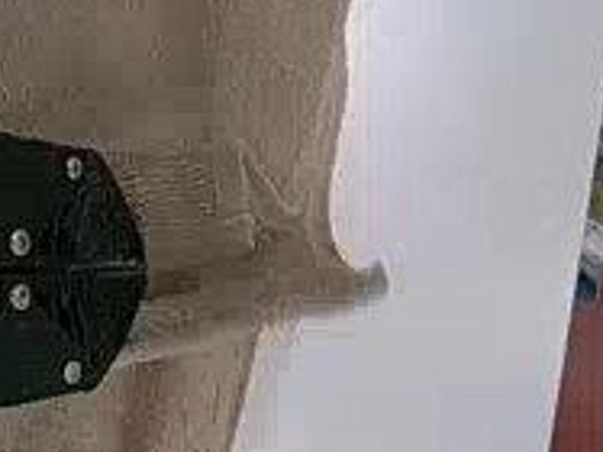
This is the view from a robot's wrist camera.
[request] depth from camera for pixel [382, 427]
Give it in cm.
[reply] The depth is 35.1 cm.
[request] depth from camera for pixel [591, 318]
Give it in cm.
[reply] The depth is 230.5 cm.
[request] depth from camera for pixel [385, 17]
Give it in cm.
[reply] The depth is 35.4 cm.
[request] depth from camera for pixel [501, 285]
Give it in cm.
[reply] The depth is 42.4 cm.
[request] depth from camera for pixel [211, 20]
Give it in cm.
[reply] The depth is 27.6 cm.
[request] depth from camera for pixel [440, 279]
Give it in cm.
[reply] The depth is 38.4 cm.
